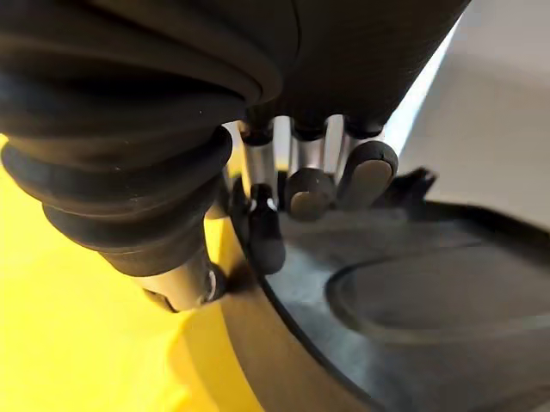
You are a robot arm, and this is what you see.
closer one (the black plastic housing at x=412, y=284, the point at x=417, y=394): point at x=417, y=394
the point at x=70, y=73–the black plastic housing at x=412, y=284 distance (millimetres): 169
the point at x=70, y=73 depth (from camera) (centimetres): 4.1
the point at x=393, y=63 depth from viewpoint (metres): 0.067
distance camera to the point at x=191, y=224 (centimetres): 6.5
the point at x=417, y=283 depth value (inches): 5.9
